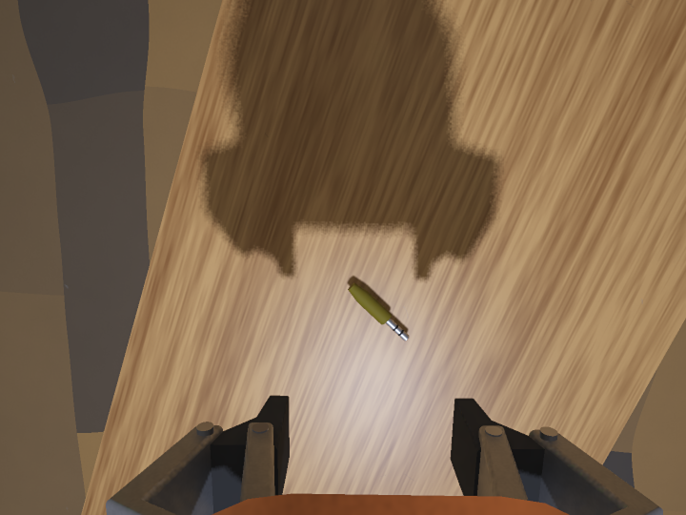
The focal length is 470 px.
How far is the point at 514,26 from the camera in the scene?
192 mm

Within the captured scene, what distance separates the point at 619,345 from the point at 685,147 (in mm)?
93

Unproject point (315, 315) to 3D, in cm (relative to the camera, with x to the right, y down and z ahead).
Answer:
(-1.3, 2.7, 22.2)

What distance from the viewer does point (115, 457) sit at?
24.2 centimetres

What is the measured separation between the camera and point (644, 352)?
224mm

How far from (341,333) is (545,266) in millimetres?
99

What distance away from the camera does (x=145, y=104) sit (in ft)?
0.664

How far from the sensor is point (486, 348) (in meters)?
0.225

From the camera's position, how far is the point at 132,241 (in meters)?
0.216

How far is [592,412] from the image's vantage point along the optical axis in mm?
232

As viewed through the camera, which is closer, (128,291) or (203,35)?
(203,35)

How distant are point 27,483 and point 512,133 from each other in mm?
296

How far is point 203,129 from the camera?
20.4cm

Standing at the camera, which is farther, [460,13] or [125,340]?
[125,340]

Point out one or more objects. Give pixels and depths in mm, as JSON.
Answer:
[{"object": "plug", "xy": [375, 309], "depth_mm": 214}]

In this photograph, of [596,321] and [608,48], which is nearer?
[608,48]

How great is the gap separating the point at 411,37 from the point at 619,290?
14.7cm

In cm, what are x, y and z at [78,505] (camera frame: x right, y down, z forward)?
(-14.0, 13.1, 25.0)
